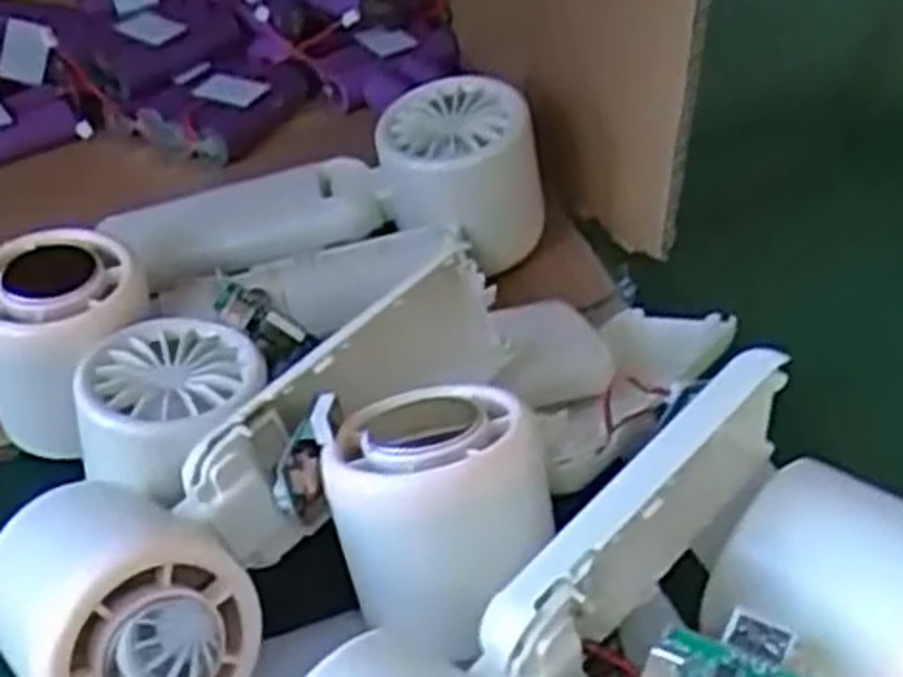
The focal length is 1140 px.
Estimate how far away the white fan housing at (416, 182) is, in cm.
41.4
